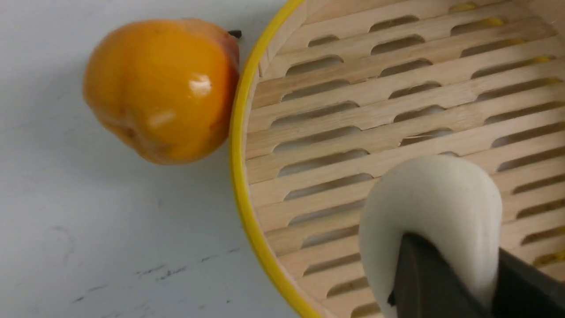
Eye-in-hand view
Of the pair pixel (424, 253) and pixel (416, 14), the one farther out is pixel (416, 14).
Of the pair pixel (74, 128) and pixel (288, 153), the one farther out is pixel (74, 128).
From the lens, the slatted floor near (353, 97) is about 23.3 centimetres away.
